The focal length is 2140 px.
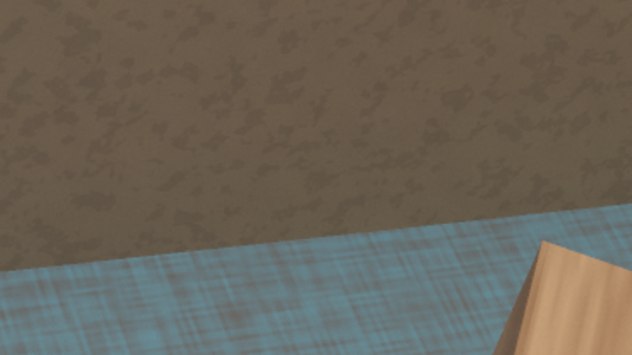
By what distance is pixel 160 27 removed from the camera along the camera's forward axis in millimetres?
390

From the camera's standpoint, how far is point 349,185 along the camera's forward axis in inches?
17.46

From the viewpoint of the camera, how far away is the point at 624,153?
467 millimetres

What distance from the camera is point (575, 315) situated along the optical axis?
0.38m

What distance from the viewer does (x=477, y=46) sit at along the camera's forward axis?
424mm
